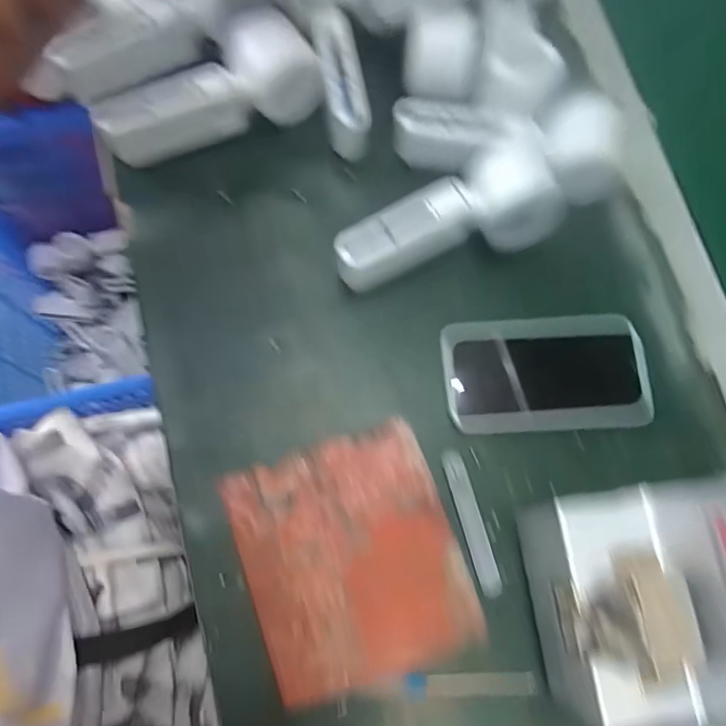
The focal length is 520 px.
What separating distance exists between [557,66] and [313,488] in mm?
347

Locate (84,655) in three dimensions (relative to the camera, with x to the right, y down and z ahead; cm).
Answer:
(-22.5, 23.7, 38.5)

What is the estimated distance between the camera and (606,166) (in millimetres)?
412

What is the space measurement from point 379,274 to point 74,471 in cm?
33.5

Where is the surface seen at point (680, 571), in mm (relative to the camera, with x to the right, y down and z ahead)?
(170, 113, 267)

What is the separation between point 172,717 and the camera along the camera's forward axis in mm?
431

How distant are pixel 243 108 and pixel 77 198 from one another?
72.2cm

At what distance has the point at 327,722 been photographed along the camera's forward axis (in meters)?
0.302

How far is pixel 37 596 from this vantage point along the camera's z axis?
0.339 metres

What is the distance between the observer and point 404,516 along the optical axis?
12.35 inches

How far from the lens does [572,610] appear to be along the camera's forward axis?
275 millimetres

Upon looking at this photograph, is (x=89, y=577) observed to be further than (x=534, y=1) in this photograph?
No

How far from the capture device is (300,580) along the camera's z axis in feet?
0.992

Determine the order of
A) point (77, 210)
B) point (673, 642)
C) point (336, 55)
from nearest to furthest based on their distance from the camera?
point (673, 642) < point (336, 55) < point (77, 210)

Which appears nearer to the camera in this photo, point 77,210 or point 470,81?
point 470,81

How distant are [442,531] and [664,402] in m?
0.199

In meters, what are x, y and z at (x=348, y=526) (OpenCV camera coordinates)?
(-0.009, 0.104, 0.313)

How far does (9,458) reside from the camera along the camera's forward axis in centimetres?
44.6

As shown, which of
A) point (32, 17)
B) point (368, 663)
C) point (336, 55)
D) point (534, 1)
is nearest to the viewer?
point (368, 663)

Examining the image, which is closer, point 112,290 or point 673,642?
point 673,642

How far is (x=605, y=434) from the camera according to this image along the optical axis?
1.250 ft

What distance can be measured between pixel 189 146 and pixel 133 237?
85mm

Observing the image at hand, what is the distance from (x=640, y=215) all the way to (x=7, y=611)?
0.530 m
